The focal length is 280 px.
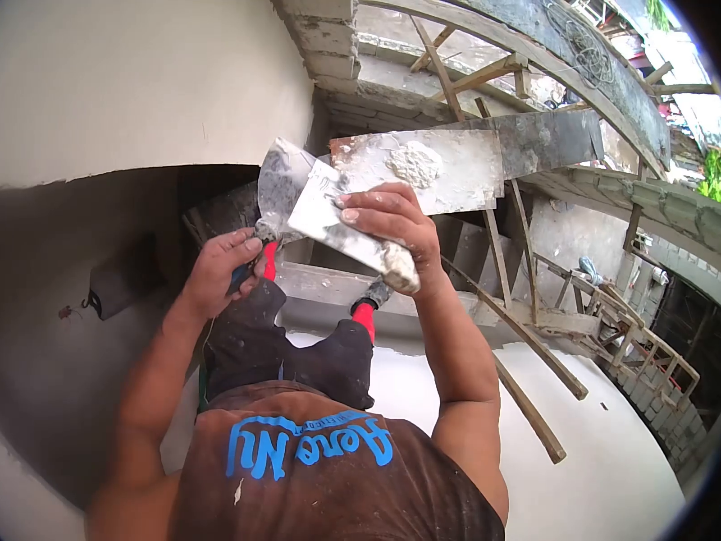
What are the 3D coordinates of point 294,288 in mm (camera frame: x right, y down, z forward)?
(-297, 81, 1229)

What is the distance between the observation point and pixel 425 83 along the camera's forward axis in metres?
1.846

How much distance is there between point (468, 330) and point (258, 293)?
50.4 cm

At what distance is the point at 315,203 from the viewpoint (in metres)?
0.235

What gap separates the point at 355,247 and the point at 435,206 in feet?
3.368

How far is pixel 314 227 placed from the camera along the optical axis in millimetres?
200

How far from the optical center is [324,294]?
131.1cm

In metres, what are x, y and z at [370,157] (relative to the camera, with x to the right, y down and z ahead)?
(0.047, -0.459, 1.063)

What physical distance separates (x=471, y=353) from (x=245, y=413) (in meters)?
0.294

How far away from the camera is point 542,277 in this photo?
2604mm

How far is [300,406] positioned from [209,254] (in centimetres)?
23.2

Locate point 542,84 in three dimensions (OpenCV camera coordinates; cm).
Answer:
(432.7, -414.7, 422.3)

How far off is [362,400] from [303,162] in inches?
19.30

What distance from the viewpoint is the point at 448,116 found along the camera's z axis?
3.579ft

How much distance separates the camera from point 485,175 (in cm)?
111.6

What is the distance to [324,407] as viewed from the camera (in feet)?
1.187

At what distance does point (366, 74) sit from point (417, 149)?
155.7cm

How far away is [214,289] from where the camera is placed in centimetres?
29.5

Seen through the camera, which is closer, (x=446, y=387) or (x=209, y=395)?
(x=446, y=387)
